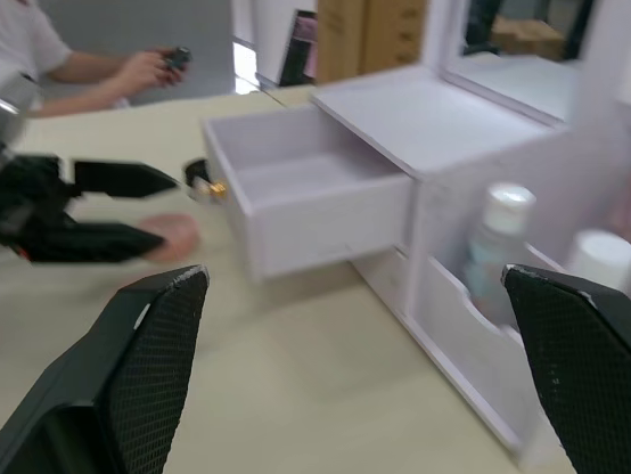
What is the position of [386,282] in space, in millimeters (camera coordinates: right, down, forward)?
(50, 32, 316)

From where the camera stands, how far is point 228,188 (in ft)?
0.920

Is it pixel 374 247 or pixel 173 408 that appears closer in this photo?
pixel 173 408

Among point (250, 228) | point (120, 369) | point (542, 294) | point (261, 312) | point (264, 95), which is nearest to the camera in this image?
point (120, 369)

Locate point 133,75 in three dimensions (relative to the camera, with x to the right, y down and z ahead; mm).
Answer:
(-373, -332, 922)

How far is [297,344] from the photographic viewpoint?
0.300 metres

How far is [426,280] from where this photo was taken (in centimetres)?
28.1

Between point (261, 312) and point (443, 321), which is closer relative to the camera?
point (443, 321)

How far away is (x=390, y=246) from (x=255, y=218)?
107 mm

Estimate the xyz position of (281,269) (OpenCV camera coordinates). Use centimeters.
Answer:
(-1.9, 1.8, 25.6)

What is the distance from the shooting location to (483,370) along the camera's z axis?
24.6 cm

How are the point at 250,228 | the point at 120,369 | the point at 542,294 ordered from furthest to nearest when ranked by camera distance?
1. the point at 250,228
2. the point at 542,294
3. the point at 120,369

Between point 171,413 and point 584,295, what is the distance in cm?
7.4

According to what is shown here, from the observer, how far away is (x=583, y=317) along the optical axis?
0.241 feet

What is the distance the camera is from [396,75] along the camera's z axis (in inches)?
15.36

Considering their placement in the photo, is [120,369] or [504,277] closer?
[120,369]

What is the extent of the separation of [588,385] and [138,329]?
7.2 cm

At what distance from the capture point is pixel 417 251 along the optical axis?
0.276 metres

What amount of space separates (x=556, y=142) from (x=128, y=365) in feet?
0.949

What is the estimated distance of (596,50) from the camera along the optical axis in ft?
0.832

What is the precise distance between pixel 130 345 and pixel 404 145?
0.241 metres

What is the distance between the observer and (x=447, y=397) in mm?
267

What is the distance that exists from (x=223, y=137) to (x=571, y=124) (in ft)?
0.787
